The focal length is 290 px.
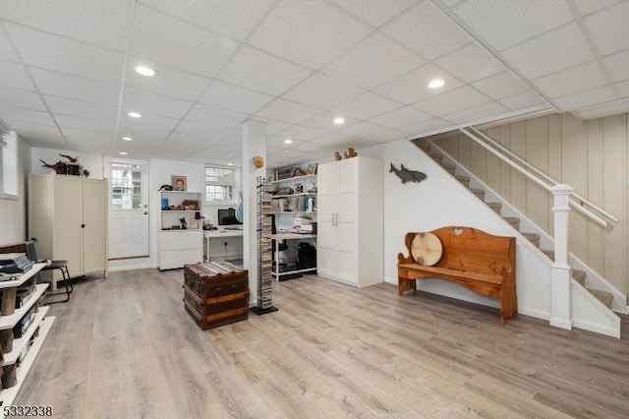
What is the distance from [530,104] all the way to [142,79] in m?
4.02

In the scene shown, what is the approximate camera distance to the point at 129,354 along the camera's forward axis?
101 inches

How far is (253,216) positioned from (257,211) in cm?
9

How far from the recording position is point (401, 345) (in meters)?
2.71

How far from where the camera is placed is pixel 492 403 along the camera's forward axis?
6.20 feet

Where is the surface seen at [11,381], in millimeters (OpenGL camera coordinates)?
(-2134, -1207, -2018)

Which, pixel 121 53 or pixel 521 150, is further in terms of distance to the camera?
pixel 521 150

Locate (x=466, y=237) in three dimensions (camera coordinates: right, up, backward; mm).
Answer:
(2075, -383, -3918)

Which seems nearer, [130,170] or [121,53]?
[121,53]

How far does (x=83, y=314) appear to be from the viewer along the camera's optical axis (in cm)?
355

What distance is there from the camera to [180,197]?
680 cm

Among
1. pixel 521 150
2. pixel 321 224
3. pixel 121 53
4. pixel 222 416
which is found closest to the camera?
pixel 222 416

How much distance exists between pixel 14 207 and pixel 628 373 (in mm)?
7196

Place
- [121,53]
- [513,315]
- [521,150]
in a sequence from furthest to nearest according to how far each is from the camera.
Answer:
1. [521,150]
2. [513,315]
3. [121,53]

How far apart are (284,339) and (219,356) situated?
2.05 feet

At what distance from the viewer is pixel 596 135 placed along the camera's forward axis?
3646mm

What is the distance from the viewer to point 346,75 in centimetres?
254

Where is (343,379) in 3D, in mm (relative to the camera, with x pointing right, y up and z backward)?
(221, -1290, -2182)

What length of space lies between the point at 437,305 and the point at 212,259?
17.5 feet

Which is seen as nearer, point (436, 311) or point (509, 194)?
point (436, 311)

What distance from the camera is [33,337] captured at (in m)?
2.75

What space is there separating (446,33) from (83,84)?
3.14 m

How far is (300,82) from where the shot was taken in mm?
2682
